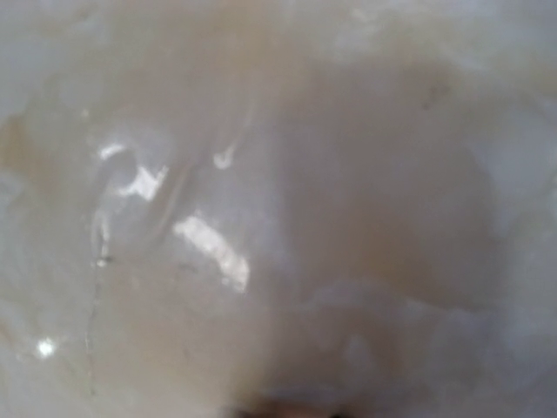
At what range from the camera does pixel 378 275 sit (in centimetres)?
8.2

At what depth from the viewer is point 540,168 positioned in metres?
0.07

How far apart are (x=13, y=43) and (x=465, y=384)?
12.0 centimetres

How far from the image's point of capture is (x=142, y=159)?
0.09 meters

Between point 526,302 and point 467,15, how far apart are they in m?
0.05

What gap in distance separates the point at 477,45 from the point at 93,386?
115mm

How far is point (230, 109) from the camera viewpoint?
79 millimetres

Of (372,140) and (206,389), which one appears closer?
(372,140)

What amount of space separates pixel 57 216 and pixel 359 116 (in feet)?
0.22

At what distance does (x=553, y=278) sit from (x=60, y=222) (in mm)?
103

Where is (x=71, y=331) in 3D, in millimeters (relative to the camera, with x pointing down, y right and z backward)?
(30, -50, -102)

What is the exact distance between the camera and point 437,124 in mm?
72

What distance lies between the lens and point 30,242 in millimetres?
97

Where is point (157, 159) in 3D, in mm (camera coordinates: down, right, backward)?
(-10, -23, -84)

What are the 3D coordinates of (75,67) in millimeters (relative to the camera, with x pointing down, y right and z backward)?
(-28, -40, -82)

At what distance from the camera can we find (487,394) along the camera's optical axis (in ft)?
0.28

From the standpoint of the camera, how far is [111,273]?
9.4 centimetres

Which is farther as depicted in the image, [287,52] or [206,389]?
[206,389]

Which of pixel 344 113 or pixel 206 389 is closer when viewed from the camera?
pixel 344 113

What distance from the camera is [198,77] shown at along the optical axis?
7.8cm

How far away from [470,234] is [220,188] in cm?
4.7
